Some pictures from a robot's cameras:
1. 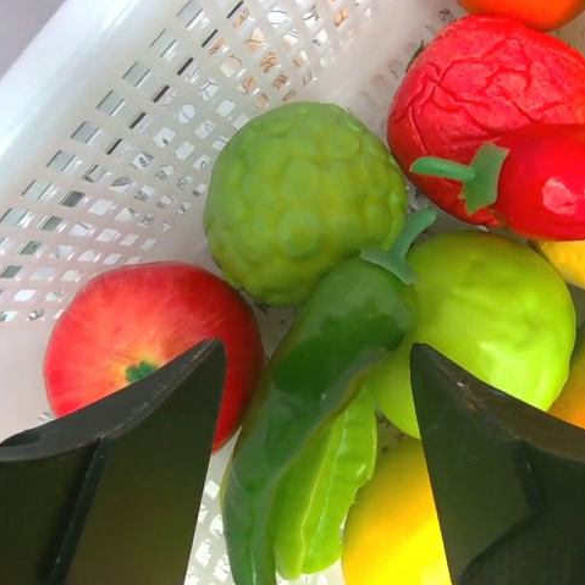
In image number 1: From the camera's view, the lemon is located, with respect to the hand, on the right.
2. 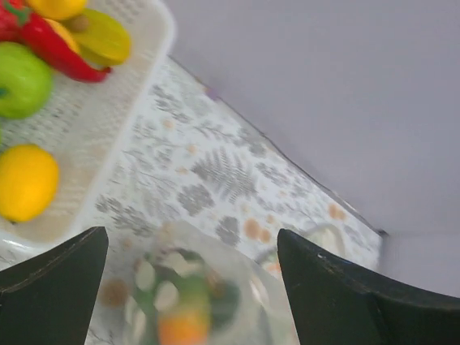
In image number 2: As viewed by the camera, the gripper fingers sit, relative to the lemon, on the right.
